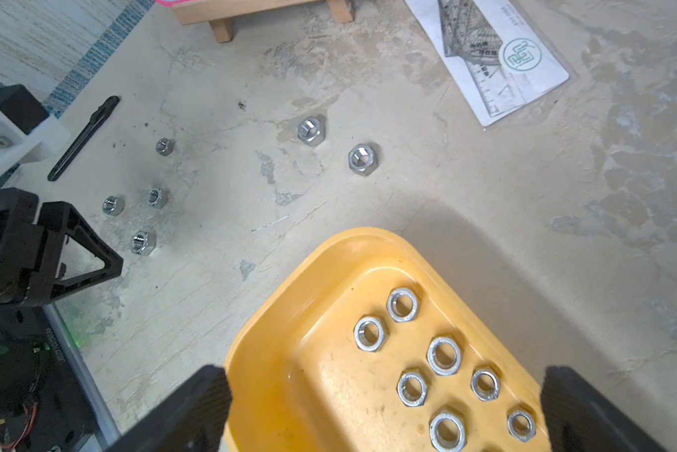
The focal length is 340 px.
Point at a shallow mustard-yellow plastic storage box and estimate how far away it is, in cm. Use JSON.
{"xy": [322, 433], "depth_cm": 25.5}
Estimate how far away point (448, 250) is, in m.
0.272
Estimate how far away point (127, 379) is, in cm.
32.0
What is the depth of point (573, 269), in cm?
24.5
